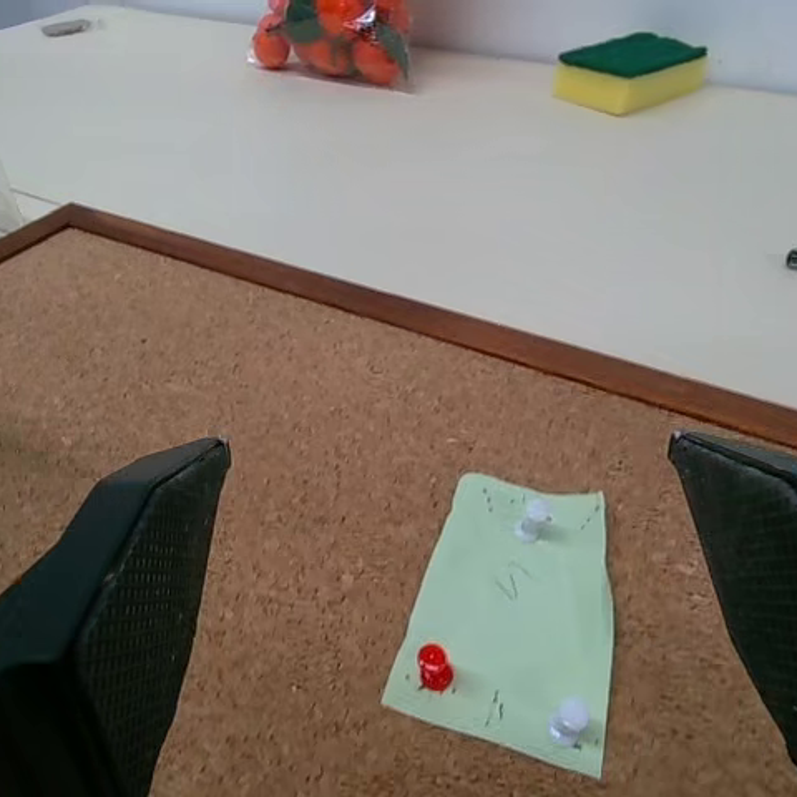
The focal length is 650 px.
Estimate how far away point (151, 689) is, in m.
0.07
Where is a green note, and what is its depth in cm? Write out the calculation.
Location: (508, 621)
Edges: (423, 577), (614, 641)
Span in pixels = sqrt((614 - 423)**2 + (641 - 577)**2) = 201 px
True span ~ 4.9 cm
Distance = focal length * true span / span in pixels = 650 * 4.9 / 201 = 15.8 cm
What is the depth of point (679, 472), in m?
0.10
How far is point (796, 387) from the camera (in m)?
0.24
